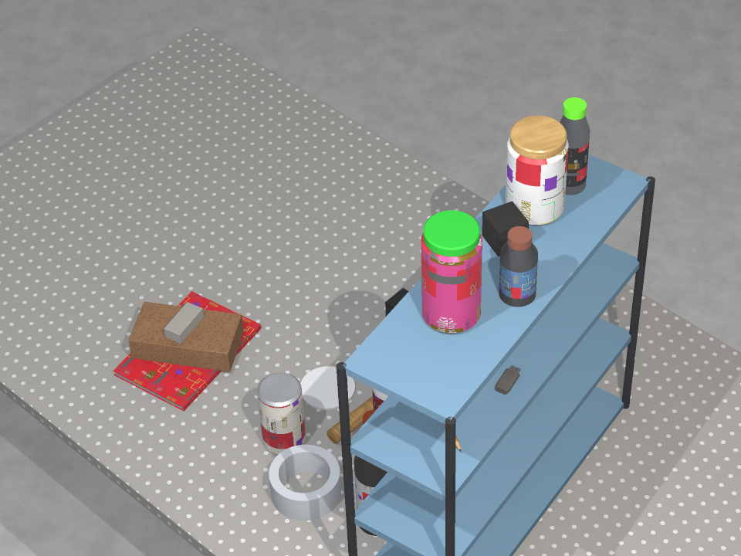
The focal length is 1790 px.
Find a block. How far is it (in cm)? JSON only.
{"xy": [184, 322], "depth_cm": 280.8}
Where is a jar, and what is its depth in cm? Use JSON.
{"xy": [537, 168], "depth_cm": 228.8}
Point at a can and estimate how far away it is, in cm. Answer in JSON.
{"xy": [281, 411], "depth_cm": 263.6}
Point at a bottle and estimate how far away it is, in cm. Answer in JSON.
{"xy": [576, 144], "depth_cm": 234.1}
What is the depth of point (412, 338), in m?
2.234
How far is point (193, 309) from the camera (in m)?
2.827
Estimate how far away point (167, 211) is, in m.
3.095
